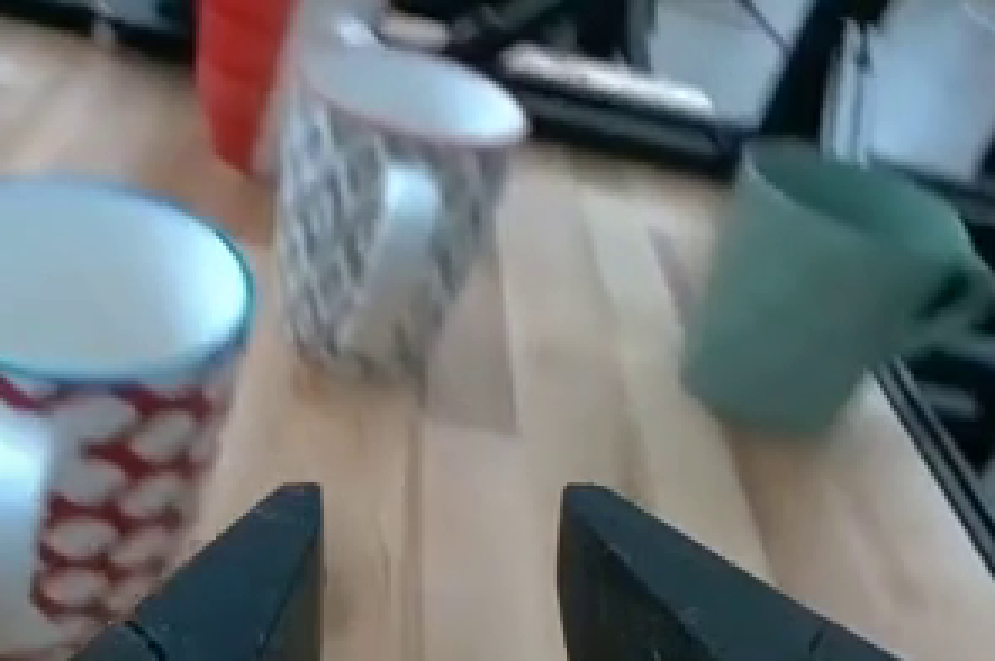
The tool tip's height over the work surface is 16.4 centimetres.
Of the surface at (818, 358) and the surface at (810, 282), the surface at (810, 282) is higher.
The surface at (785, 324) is 5.1 centimetres above the work surface.
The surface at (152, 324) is 9.0 centimetres above the work surface.
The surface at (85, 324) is 8.7 centimetres above the work surface.
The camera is 23.6 centimetres above the work surface.
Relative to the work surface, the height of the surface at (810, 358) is 4.0 centimetres.
